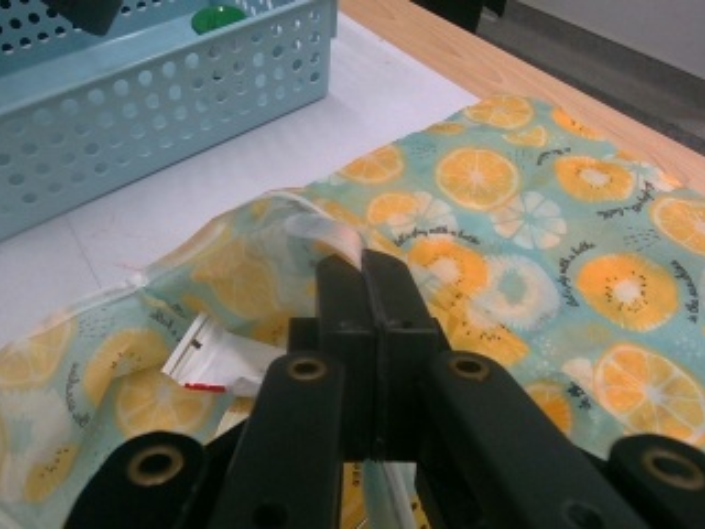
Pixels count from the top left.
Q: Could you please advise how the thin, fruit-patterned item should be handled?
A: Grip its edge and lift gently.
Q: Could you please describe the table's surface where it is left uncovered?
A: The uncovered part of the table has a light brown, wood-look surface.
Q: What depth does the camera see the point at x=686, y=111 at?
A: Approximately 149 centimetres.
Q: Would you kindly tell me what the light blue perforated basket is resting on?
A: The basket is resting on a white sheet or surface.
Q: Does the point at x=338, y=274 lie farther from the camera than the point at x=695, y=435?
A: No.
Q: Which is the closer of the two, the orange-print bag at x=556, y=221 or the point at x=437, y=452?
A: The point at x=437, y=452.
